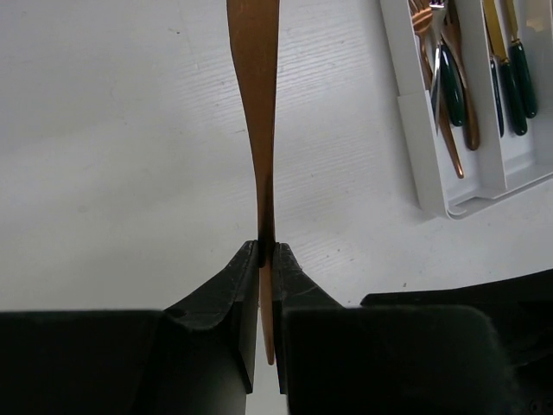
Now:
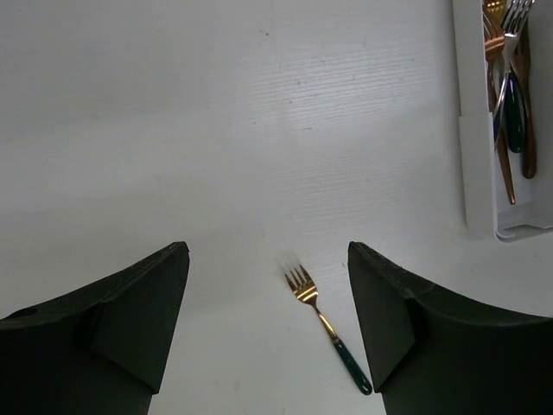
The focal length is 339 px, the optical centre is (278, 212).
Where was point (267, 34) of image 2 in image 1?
[178, 32]
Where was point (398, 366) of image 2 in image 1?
on the gripper
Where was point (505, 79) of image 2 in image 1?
[437, 51]
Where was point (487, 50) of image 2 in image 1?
[416, 24]
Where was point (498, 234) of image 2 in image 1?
[449, 212]
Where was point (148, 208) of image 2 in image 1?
[77, 244]
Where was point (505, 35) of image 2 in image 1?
[431, 7]
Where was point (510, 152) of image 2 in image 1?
[452, 126]
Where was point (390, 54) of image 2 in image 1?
[318, 39]
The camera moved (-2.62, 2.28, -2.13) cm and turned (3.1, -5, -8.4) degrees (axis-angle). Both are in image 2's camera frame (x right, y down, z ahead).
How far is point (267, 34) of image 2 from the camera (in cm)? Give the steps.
Match in image 1: (178, 32)
Lens distortion: small
With the camera's turn undone = (178, 32) rotated by (-3.1, 5, 8.4) degrees = (236, 48)
Shift in x = 236 - 267 = -31 px
Pixels from centre = 236 - 278 = -42 px
Depth = (focal length · move right - pixels from centre · move ahead) / shift = (339 · (-2.62) - (-42) · (-2.13)) / (-31) = (-888.18 - 89.46) / (-31) = -977.64 / (-31) = 31.5 cm
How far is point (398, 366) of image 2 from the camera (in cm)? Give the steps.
Match in image 1: it moves with the camera, so can't triangulate
Estimated depth ≈ 8.7 cm
